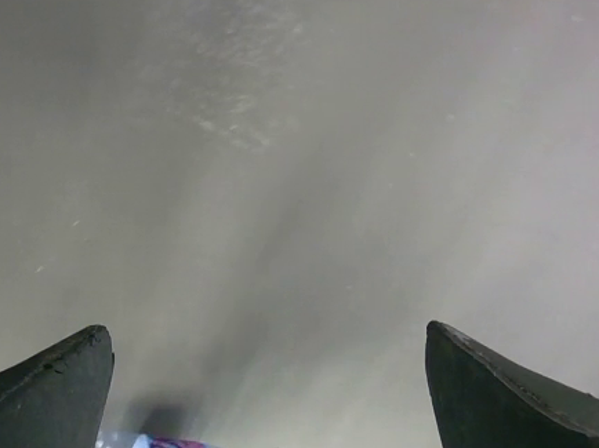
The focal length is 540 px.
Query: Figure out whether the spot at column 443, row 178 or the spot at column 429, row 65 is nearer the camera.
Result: The spot at column 429, row 65.
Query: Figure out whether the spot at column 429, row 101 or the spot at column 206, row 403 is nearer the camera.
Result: The spot at column 429, row 101.
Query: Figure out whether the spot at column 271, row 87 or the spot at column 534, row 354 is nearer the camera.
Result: The spot at column 271, row 87.
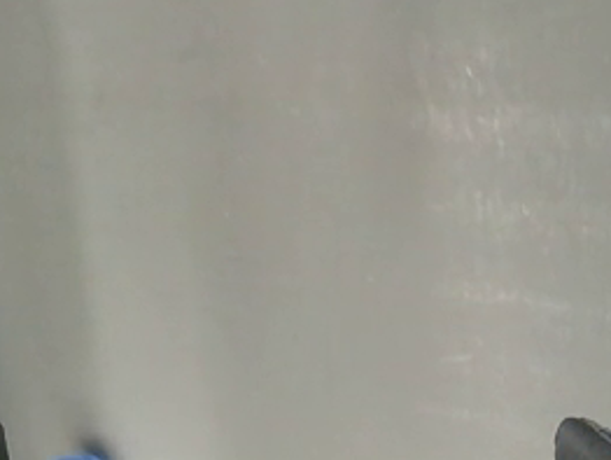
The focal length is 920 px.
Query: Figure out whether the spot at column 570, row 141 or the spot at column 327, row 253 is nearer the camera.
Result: The spot at column 570, row 141.
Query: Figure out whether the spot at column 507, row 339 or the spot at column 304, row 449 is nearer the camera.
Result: The spot at column 507, row 339.
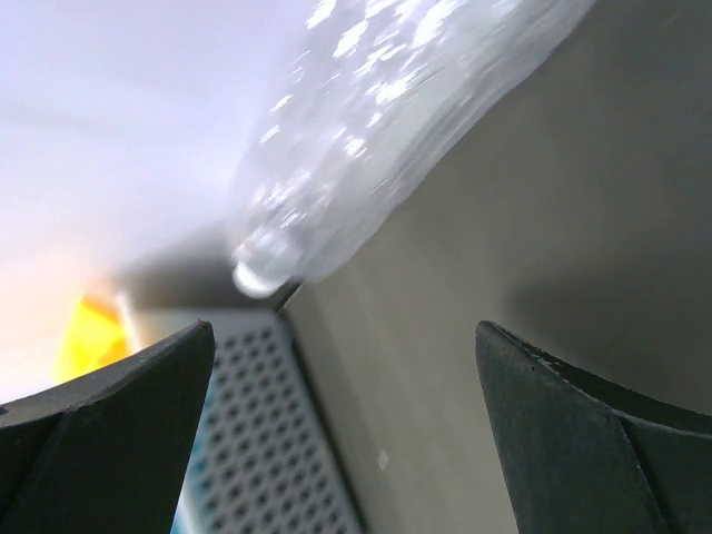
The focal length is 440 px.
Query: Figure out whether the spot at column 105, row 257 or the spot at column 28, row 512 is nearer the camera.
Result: The spot at column 28, row 512.
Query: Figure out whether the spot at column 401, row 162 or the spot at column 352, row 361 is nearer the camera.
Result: The spot at column 401, row 162.
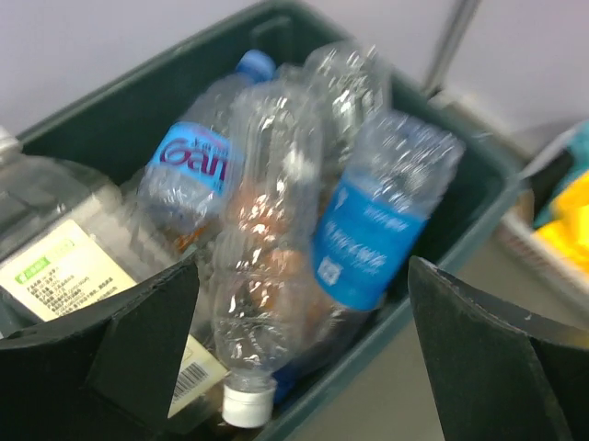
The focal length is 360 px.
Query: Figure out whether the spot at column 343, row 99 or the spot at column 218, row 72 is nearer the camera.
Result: The spot at column 343, row 99.
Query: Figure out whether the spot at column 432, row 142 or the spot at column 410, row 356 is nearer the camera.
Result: The spot at column 432, row 142.
